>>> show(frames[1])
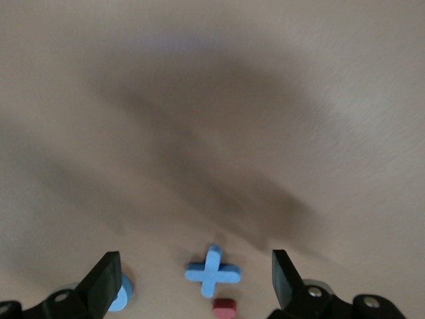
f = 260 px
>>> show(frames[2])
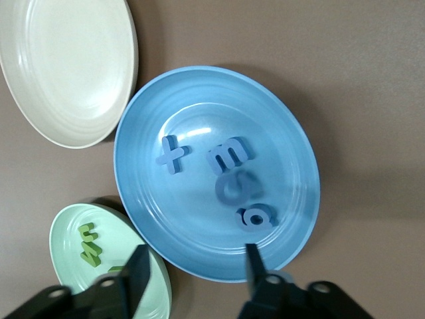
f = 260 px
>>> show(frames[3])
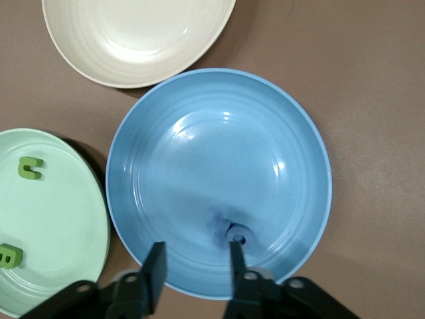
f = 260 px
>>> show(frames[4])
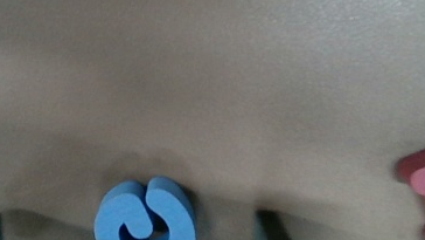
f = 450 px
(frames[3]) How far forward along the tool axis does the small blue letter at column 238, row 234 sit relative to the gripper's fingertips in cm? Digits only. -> 6.3
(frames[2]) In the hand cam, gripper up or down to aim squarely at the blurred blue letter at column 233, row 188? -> up
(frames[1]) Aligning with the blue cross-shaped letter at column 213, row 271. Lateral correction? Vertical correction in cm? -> 1.1 right, then 1.7 down
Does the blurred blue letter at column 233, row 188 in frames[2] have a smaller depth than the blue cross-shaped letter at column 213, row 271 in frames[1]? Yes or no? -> no
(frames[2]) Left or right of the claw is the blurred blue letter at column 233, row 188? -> right
